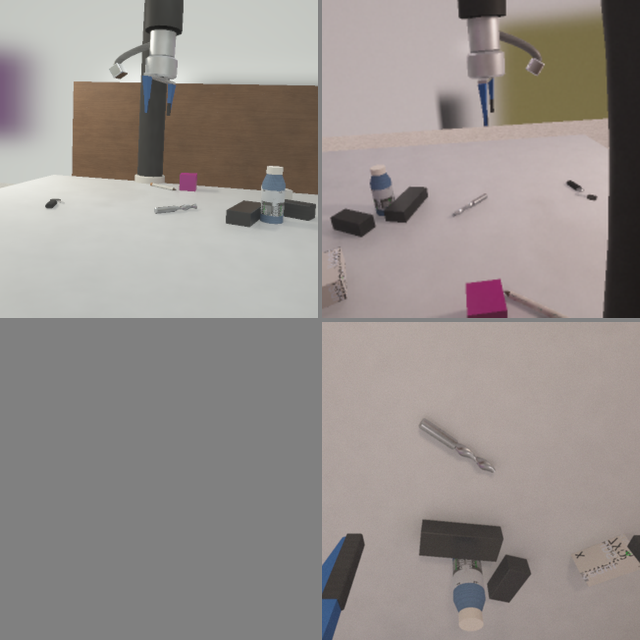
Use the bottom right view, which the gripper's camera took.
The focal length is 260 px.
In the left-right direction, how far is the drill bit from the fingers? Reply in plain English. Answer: Roughly 0.4 inches left.
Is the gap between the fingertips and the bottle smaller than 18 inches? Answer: Yes.
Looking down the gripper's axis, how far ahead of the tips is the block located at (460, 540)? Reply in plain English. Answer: That'd be 6.6 inches.
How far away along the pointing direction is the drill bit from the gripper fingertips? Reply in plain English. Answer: Around 7.3 inches forward.
